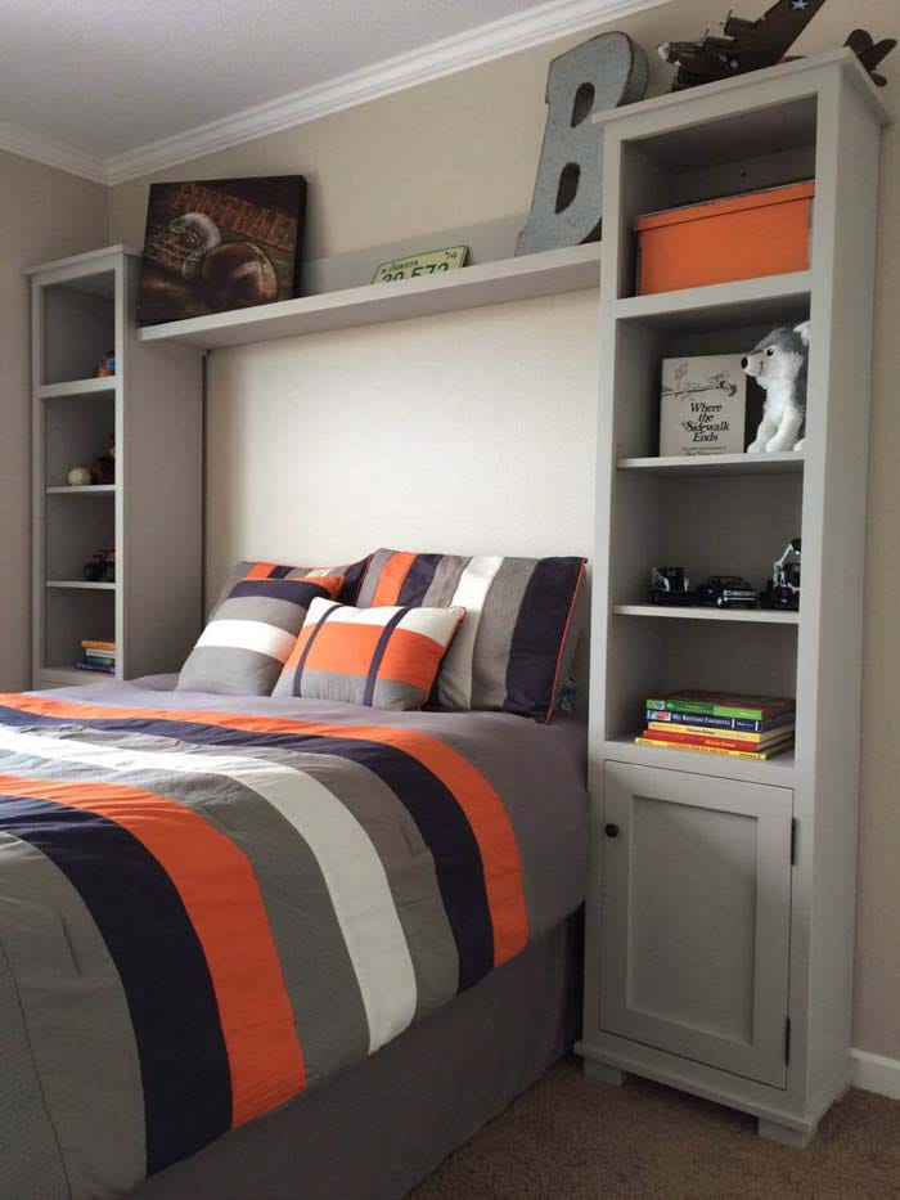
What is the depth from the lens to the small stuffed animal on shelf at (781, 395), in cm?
204.3
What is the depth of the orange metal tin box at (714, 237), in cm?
207.2
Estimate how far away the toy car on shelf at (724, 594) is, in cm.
216.2
